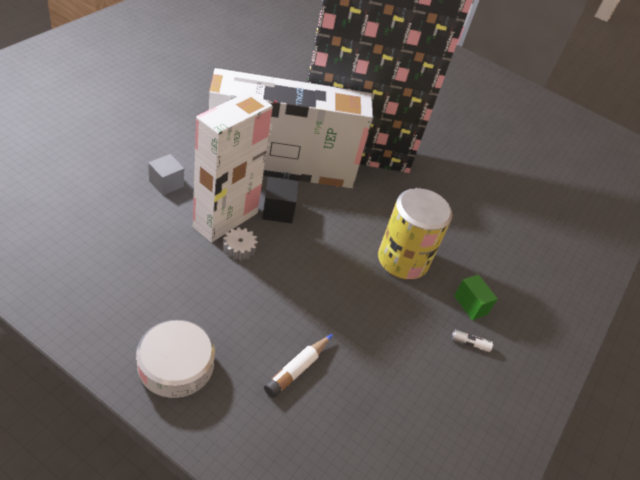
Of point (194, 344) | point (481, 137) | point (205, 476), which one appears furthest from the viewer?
point (481, 137)

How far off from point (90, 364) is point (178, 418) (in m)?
0.120

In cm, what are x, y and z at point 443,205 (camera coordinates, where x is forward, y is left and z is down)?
(81.9, -16.1, -4.5)

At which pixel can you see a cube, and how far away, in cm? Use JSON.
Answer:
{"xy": [166, 174], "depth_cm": 87.6}

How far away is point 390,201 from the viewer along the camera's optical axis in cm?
97.1

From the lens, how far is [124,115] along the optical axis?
3.279 feet

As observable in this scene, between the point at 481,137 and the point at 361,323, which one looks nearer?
the point at 361,323

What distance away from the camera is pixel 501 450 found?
0.720 metres

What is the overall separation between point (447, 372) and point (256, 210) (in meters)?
0.344

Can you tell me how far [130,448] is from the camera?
1.331 m

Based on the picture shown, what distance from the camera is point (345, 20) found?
0.837 m

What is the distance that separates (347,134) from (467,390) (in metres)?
0.386

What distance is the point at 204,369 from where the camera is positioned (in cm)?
68.7

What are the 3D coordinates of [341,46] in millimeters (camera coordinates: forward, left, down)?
(865, -30, -267)

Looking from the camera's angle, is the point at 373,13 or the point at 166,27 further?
the point at 166,27

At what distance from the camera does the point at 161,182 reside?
2.888 ft

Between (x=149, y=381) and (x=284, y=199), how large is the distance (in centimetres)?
31.5

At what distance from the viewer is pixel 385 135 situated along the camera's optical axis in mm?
971
